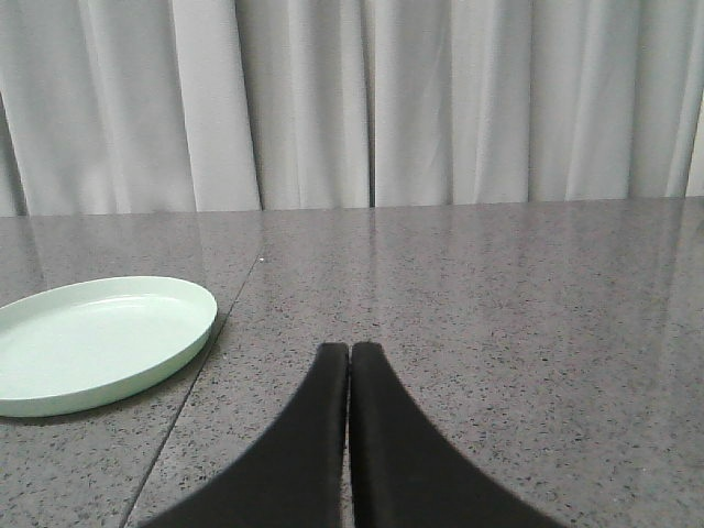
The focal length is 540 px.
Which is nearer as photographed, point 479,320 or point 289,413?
point 289,413

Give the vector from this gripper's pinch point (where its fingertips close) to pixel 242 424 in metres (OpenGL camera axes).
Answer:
(-0.065, -0.074, -0.199)

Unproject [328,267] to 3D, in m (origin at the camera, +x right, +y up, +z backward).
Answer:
(-0.025, -0.022, -0.550)

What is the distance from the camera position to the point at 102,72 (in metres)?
0.707

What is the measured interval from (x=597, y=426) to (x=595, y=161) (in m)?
0.521

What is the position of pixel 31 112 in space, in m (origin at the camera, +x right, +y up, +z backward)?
(-0.432, 0.180, -0.733)

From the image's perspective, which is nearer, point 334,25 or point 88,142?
point 334,25

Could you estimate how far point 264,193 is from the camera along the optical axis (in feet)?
2.532

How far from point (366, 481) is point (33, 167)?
32.56 inches

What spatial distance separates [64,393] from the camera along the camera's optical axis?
0.321 meters

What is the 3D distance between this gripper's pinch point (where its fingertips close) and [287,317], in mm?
333

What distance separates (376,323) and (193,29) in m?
0.481

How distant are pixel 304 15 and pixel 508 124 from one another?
12.07 inches

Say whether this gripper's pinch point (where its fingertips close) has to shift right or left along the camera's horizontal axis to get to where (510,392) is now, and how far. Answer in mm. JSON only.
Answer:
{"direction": "right", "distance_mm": 98}

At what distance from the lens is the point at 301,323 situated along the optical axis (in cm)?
43.6

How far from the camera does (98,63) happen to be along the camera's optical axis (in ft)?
2.381

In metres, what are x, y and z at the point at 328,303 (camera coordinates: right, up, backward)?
(-0.021, -0.049, -0.472)

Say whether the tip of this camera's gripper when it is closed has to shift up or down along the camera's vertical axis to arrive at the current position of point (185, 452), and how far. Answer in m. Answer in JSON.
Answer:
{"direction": "down", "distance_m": 0.082}

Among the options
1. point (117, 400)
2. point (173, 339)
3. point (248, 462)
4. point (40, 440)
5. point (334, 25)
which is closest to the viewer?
point (248, 462)

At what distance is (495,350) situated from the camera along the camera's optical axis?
38.7 cm

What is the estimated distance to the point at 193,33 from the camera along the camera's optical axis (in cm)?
69.4

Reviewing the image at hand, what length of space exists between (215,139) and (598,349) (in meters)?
0.550

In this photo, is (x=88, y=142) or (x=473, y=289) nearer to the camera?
(x=473, y=289)

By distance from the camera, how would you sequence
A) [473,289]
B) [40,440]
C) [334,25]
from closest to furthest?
[40,440]
[473,289]
[334,25]

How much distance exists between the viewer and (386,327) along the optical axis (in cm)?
42.5

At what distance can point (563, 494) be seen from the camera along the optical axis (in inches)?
10.23

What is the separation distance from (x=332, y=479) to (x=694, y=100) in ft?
2.697
